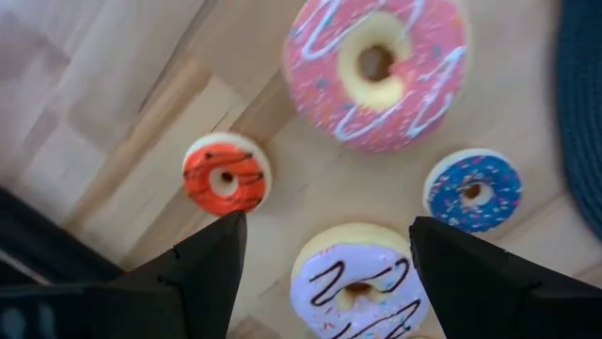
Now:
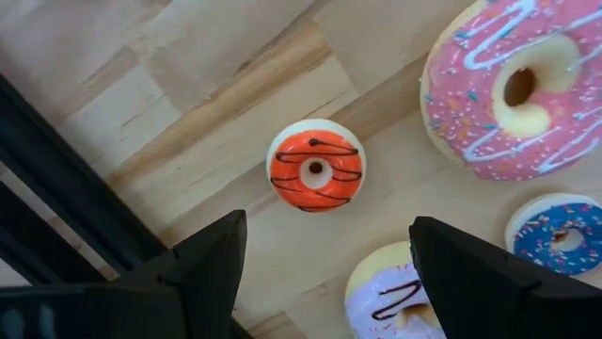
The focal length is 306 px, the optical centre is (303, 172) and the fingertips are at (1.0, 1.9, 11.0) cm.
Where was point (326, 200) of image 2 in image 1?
[239, 203]
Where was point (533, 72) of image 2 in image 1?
[382, 47]
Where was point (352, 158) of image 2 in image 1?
[249, 162]
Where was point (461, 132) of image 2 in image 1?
[325, 116]
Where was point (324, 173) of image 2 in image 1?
[233, 180]
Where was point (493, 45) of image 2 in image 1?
[321, 35]
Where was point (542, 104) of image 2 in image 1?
[396, 74]
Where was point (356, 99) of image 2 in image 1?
[247, 107]
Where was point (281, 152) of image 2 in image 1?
[187, 170]
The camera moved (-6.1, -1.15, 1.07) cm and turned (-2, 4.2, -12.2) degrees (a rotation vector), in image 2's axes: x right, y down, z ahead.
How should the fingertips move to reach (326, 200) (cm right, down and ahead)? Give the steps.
Match in image 1: (239, 203)
Lens distortion: small
Without the rotation = (239, 203) rotated by (2, -4.2, 12.2) degrees = (211, 176)
Disparity in x = 211 − 326 = -115 px
Pixels from centre = 211 − 303 = -92 px
Depth = (focal length × move right − pixels from centre × move ahead) ÷ disparity = (306 × (-6.1) − (-92) × 1.07) ÷ (-115) = (-1866.6 − (-98.44)) ÷ (-115) = -1768.16 ÷ (-115) = 15.4 cm
Right of the camera = (x − centre x) × depth ÷ focal length = (326 − 303) × 15.4 ÷ 306 = 1.2 cm
Down from the camera = (y − centre y) × depth ÷ focal length = (200 − 172) × 15.4 ÷ 306 = 1.4 cm
From the fingertips = (right, down, depth) − fingertips = (1.2, 1.4, 15.4) − (1.0, 1.9, 11.0) = (0.2, -0.5, 4.4) cm
Between the fingers? no
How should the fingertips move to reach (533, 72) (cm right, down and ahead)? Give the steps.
Match in image 1: (382, 47)
Lens distortion: small
Without the rotation = (382, 47) rotated by (2, -4.2, 12.2) degrees = (385, 54)
Disparity in x = 385 − 533 = -148 px
Pixels from centre = 385 − 303 = 82 px
Depth = (focal length × move right − pixels from centre × move ahead) ÷ disparity = (306 × (-6.1) − 82 × 1.07) ÷ (-148) = (-1866.6 − 87.74) ÷ (-148) = -1954.34 ÷ (-148) = 13.2 cm
Right of the camera ≈ 10.1 cm
Down from the camera ≈ -4.4 cm
From the fingertips = (right, down, depth) − fingertips = (10.1, -4.4, 13.2) − (1.0, 1.9, 11.0) = (9.1, -6.3, 2.2) cm
Between the fingers? no
